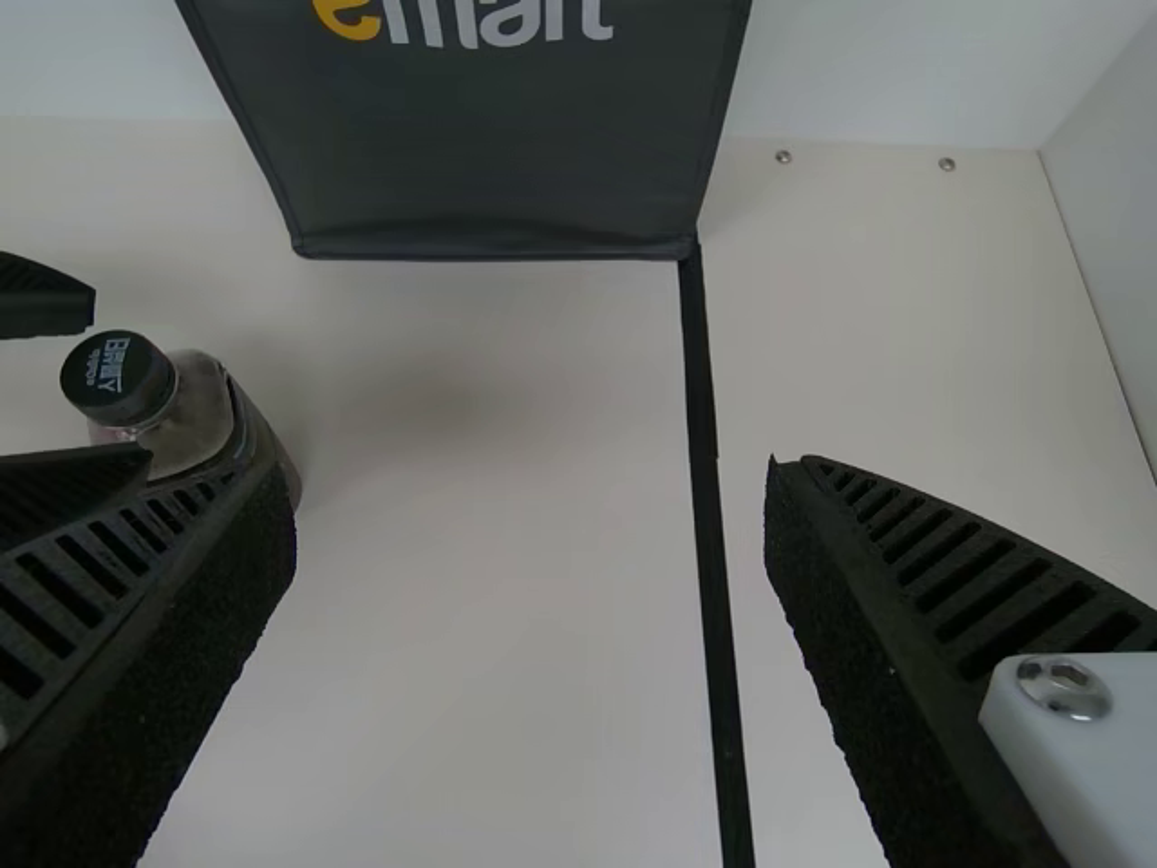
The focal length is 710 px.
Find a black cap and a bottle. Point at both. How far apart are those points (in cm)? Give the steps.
Black cap: at (118, 378), depth ≈ 29.4 cm
Bottle: at (174, 405), depth ≈ 31.7 cm
Difference in the image plane ≈ 1.5 cm
Depth difference = 31.7 − 29.4 = 2.3 cm
Total distance = √(difference in the image plane² + depth difference²) = √(1.5² + 2.3²) = 2.7 cm
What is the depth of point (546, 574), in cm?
43.1
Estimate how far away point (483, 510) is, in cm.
44.7
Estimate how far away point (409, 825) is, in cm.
37.1
